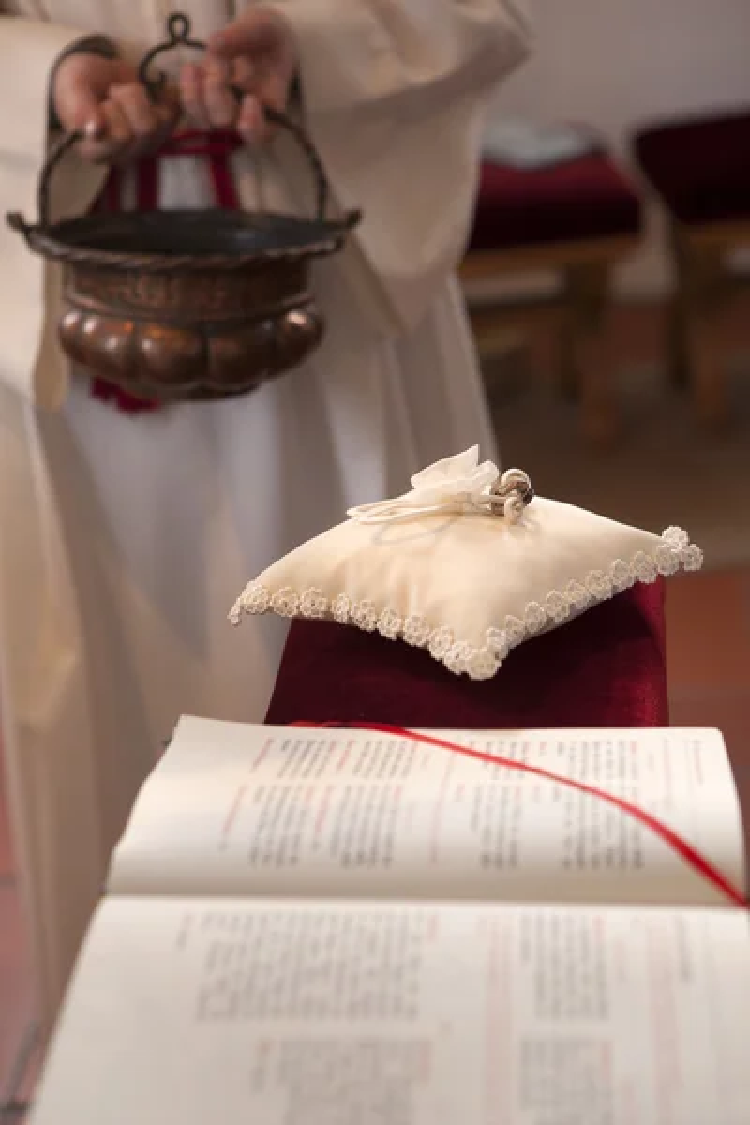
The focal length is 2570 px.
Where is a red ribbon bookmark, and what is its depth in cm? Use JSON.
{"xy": [580, 786], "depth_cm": 112.4}
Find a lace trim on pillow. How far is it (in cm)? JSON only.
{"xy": [495, 636], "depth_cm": 128.5}
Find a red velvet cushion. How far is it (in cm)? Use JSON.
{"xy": [518, 694], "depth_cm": 130.7}
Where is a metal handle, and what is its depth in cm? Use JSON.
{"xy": [154, 90], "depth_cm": 174.5}
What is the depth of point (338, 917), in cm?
105.0
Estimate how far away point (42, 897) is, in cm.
190.7
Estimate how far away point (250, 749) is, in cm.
119.0
